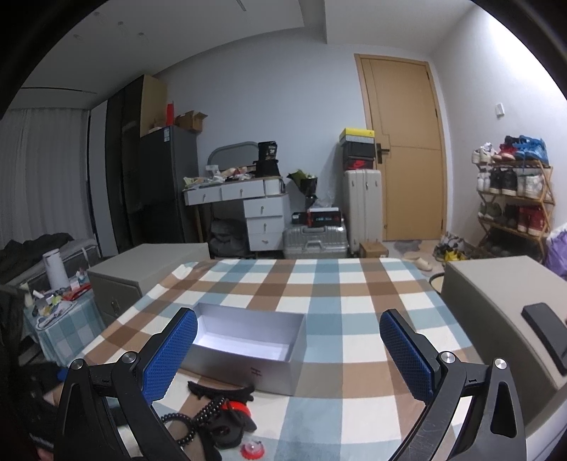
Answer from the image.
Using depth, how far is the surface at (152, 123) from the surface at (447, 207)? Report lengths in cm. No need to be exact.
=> 354 centimeters
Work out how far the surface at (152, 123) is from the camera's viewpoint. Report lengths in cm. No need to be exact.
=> 190 centimeters
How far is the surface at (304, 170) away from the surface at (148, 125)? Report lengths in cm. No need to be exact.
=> 191 centimeters
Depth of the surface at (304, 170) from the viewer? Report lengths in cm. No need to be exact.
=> 211 centimeters
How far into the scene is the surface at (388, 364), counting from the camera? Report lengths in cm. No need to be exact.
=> 25 centimeters
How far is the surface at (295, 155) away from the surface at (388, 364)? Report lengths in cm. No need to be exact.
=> 213 centimeters
